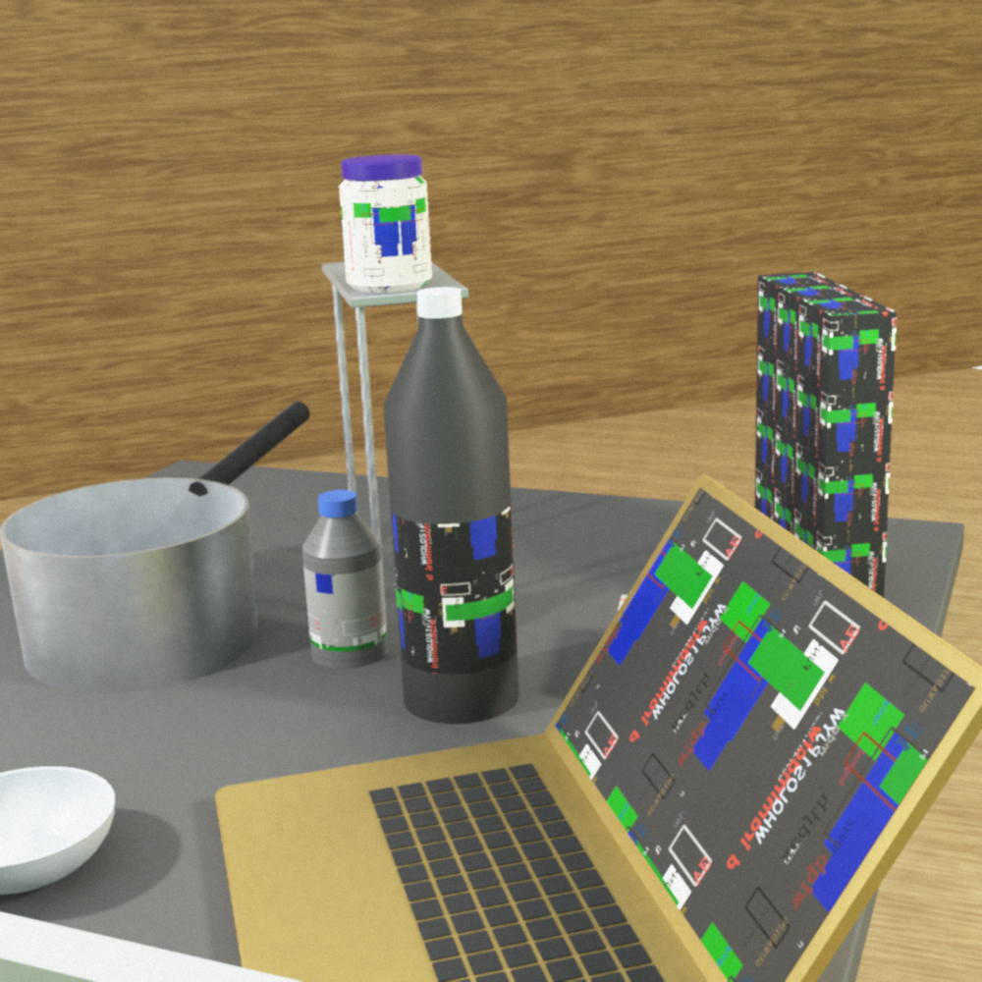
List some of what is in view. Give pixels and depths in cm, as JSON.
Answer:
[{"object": "box", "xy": [825, 418], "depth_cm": 110.1}]

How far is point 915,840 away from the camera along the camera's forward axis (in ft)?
7.387

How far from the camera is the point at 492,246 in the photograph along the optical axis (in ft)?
14.587

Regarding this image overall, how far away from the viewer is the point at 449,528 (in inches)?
39.34

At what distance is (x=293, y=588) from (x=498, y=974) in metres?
0.622

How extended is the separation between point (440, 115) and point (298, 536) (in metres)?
3.056

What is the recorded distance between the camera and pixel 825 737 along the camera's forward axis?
0.741 meters

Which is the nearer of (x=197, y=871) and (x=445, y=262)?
(x=197, y=871)

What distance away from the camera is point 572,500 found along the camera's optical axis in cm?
152.7

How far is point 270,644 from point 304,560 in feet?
0.337

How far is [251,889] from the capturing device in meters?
0.833

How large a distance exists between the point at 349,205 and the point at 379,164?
4.2cm

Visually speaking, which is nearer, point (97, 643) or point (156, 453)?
point (97, 643)

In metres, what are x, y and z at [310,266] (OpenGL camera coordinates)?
(-0.539, 0.671, -4.275)

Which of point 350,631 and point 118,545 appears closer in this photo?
point 350,631

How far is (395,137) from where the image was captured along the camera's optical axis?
4251 millimetres

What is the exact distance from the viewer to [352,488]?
1342 mm

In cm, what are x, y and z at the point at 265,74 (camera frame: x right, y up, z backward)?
(-64.3, 118.9, -407.8)
